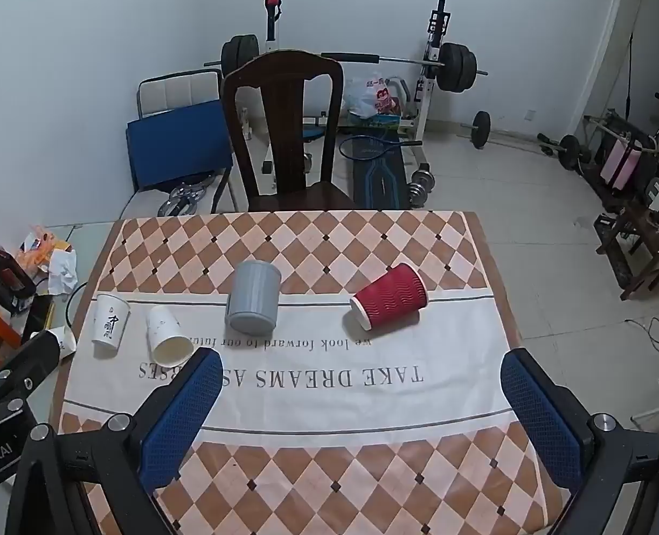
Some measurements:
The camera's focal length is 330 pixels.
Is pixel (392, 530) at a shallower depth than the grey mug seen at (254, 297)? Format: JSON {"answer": true}
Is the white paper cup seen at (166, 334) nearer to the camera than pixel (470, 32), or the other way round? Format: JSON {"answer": "white paper cup seen at (166, 334)"}
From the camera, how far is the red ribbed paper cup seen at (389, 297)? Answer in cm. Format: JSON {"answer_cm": 51.7}
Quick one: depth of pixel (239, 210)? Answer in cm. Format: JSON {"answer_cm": 146.7}
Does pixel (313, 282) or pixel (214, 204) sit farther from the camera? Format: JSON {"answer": "pixel (214, 204)"}
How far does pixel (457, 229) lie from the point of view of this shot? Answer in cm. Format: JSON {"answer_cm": 70.2}
